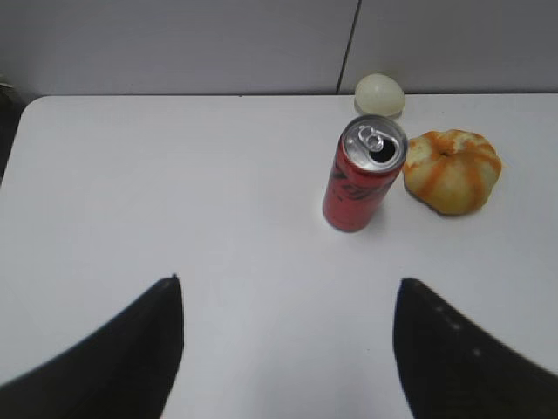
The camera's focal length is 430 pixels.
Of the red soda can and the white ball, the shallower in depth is the red soda can.
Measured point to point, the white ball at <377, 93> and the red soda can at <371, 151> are 17.8 cm apart.
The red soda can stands 14.0 cm high.
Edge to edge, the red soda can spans 5.2 cm.
